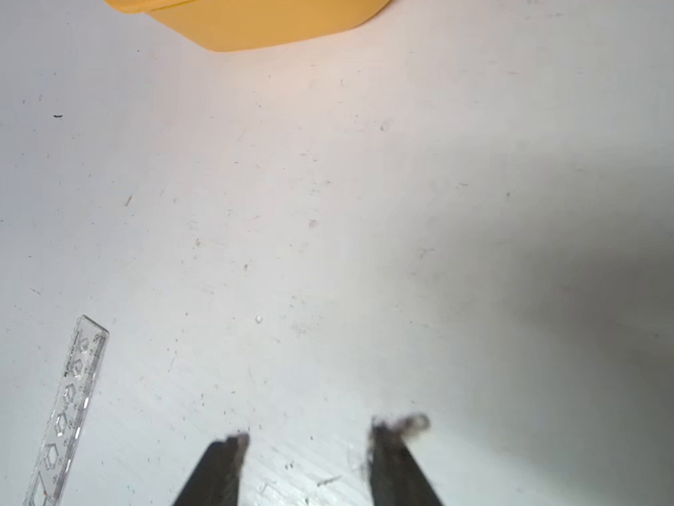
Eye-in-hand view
Could you tell me how far to the left or right the ruler is from the fingers in m?
left: 0.126m
